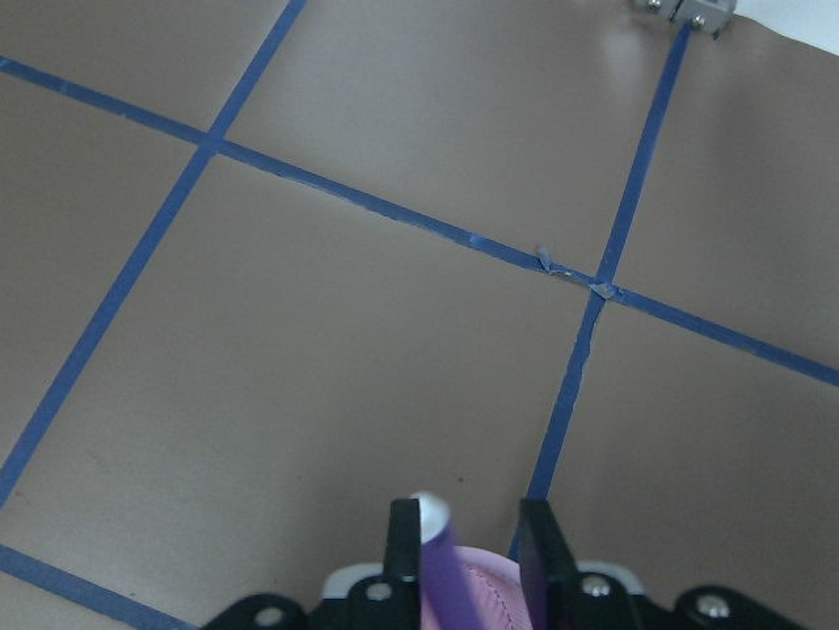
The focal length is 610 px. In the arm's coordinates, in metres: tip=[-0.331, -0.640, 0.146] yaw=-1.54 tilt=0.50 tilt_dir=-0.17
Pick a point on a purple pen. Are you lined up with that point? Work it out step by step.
Purple pen: at (441, 565)
Spot straight below the gripper: (442, 542)
Error right in the image ≈ 0.000 m
Error up in the image ≈ -0.008 m
Image right, in the arm's axes = (cos(yaw), sin(yaw)) = (cos(-1.54), sin(-1.54)) = (0.031, -1.000)
Image up, in the arm's axes = (-sin(yaw), cos(yaw)) = (1.000, 0.031)
Move = error right · image right + error up · image up = 0.000 · (0.031, -1.000) + (-0.008) · (1.000, 0.031) = (-0.008, 0.000) m
Target = tip + move = (-0.331, -0.640) + (-0.008, 0.000) = (-0.339, -0.640) m
Distance to move = √((-0.008)² + 0.000²) = 0.008 m
Lined up (within 0.02 m)? 0.008 < 0.02, so yes
